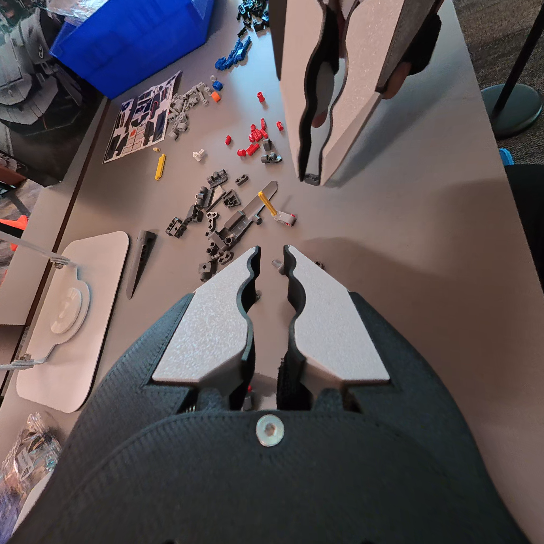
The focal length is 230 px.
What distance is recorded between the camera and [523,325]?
0.421 ft

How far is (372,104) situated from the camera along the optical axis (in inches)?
5.33

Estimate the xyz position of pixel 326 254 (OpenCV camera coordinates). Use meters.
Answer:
(0.045, -0.015, 0.190)

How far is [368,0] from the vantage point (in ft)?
0.38

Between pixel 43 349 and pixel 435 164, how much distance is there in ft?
1.61

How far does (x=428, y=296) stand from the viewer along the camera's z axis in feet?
0.50

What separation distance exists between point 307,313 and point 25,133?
64.2 centimetres

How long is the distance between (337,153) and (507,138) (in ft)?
3.74

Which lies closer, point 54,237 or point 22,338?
point 22,338

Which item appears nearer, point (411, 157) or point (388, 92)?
point (388, 92)

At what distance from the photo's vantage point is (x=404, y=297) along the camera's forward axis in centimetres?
15.7

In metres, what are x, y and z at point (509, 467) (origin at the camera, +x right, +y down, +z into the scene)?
(0.120, 0.099, 0.115)

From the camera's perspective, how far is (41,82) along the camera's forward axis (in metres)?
0.43

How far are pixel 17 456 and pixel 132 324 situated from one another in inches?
6.86

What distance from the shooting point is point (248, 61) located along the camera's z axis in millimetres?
322

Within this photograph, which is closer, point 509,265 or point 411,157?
point 509,265

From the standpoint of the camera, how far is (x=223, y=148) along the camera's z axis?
0.29 meters

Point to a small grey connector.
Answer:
[279, 264]
